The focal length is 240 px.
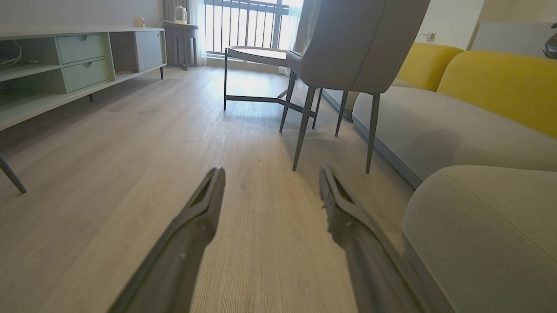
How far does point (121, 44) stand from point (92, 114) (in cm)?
69.0

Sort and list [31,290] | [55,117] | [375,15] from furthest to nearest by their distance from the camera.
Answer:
[55,117] > [375,15] > [31,290]

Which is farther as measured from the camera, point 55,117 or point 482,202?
point 55,117

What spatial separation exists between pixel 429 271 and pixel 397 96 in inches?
40.37

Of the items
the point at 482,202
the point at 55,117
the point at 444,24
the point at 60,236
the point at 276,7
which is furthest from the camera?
the point at 276,7

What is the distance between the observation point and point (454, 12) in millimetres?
2084

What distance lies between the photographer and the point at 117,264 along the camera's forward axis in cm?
66.2

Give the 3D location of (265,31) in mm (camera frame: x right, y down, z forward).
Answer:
(-200, -1925, 3518)

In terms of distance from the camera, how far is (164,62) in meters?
2.485

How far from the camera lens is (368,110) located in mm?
1568

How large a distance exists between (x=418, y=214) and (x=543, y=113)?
1032mm

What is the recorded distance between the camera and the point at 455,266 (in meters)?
0.534

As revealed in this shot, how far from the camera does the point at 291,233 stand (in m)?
0.828

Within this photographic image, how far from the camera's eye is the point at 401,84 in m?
1.834

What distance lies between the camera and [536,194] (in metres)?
0.493

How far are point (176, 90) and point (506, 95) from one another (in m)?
2.487

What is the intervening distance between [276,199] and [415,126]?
2.394 feet

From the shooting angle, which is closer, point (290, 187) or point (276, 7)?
point (290, 187)

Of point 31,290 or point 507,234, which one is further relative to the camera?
point 31,290

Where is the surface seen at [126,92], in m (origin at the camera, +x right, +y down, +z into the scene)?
(-1.340, -0.566, 2.046)

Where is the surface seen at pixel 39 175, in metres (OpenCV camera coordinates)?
(-0.988, 0.081, 0.952)

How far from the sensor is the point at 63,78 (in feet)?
4.025

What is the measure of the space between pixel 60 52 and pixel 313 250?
5.145ft
